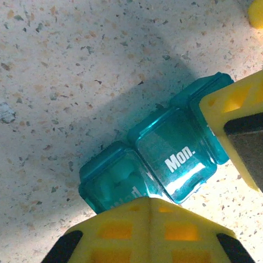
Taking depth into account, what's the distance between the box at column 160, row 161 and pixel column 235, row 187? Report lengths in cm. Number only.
7.5

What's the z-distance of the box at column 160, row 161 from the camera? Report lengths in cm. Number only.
9.3

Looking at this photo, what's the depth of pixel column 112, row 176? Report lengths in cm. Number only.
9.0

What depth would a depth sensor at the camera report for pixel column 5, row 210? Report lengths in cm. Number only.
10.0

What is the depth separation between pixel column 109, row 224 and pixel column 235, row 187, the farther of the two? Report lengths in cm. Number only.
6.6

